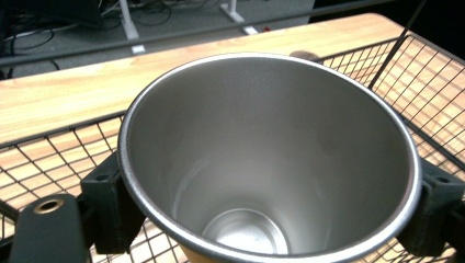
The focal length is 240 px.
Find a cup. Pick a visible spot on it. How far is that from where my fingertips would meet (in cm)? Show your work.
Where the fingertips would meet: pixel (254, 145), depth ≈ 11.2 cm
Cup: pixel (269, 159), depth ≈ 12.2 cm
Forward = object depth - fingertip depth = 12.2 - 11.2 = 1.0 cm
Right of the fingertips ≈ 0.9 cm
Down from the fingertips ≈ 0.8 cm
Straight-line distance = √(forward² + right² + down²) = √(1.0² + 0.9² + 0.8²) = 1.6 cm
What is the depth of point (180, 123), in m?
0.092
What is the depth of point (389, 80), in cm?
32.2
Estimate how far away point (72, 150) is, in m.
0.208
